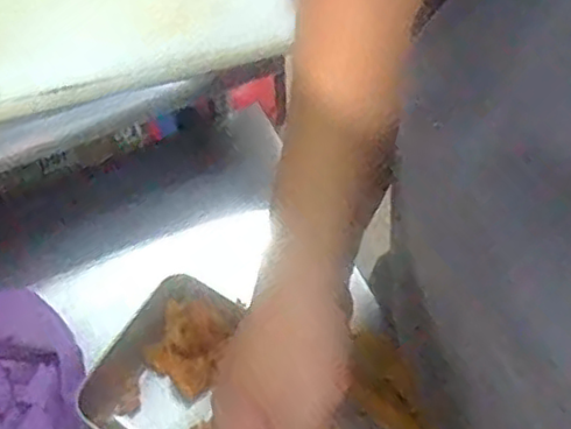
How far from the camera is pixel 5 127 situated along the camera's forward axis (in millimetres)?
574

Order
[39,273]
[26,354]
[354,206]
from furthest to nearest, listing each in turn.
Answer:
[39,273], [26,354], [354,206]

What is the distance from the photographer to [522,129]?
0.27 metres

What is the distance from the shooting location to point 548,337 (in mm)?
296

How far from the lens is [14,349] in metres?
0.60

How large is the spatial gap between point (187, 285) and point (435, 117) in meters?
0.34

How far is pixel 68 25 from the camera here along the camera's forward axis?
62.5 centimetres

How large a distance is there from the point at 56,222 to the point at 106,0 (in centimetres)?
20.6

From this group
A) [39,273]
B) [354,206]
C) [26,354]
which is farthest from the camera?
[39,273]

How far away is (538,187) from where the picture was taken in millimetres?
273

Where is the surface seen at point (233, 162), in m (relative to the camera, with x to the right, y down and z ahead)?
(-0.050, -0.050, 0.712)

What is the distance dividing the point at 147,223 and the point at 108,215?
0.119ft

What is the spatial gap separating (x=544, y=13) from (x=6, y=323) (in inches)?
19.76

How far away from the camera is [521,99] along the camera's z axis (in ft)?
0.86

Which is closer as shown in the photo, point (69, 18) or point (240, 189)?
point (69, 18)

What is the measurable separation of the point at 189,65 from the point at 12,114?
146mm

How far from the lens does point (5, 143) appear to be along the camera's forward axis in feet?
1.90

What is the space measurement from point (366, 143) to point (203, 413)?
28.5 cm

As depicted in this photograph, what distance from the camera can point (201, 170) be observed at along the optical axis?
712 mm

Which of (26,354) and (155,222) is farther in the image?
(155,222)

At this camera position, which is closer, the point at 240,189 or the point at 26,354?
the point at 26,354

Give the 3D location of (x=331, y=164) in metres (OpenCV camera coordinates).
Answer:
(0.025, -0.028, 0.421)

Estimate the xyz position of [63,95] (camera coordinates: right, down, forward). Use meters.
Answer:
(-0.176, -0.094, 0.582)
